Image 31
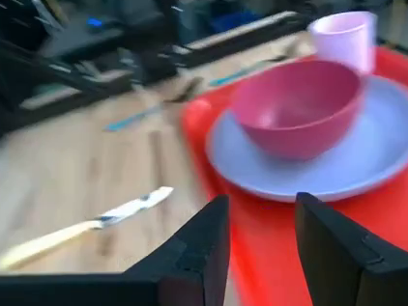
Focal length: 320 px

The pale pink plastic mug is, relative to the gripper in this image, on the right.
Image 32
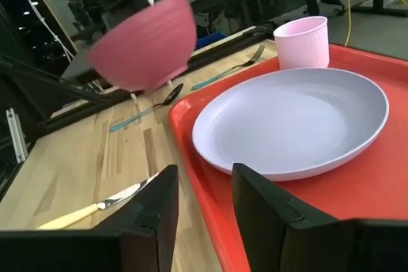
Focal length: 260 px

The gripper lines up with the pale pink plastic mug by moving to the right.
